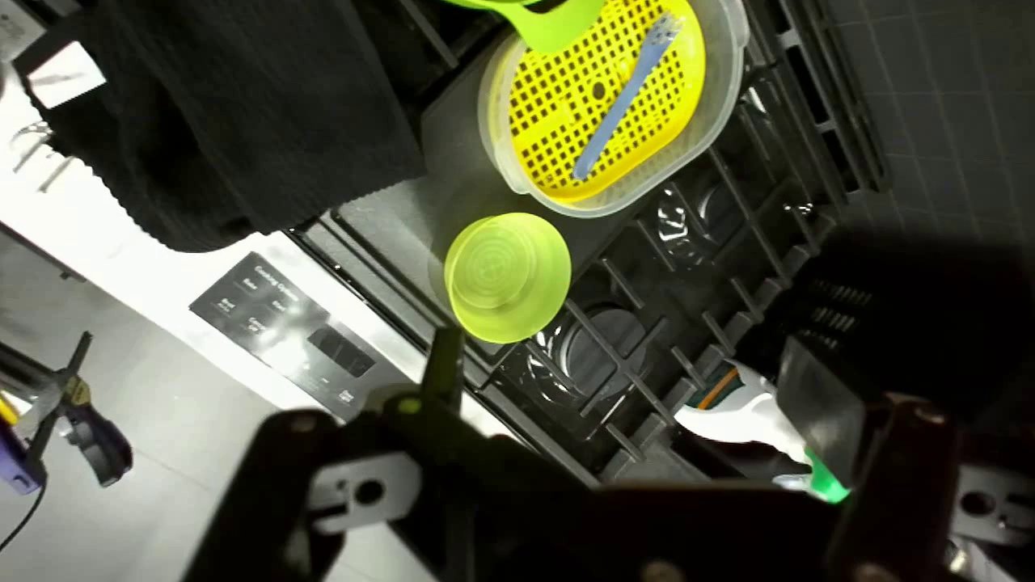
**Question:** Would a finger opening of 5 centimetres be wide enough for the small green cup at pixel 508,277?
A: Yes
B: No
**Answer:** B

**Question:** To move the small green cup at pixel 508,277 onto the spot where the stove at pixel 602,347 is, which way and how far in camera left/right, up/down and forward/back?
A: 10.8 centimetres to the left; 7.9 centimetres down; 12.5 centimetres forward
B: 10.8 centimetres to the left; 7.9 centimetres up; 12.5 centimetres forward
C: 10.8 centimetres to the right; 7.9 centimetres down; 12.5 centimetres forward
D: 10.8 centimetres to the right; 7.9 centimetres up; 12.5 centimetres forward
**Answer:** C

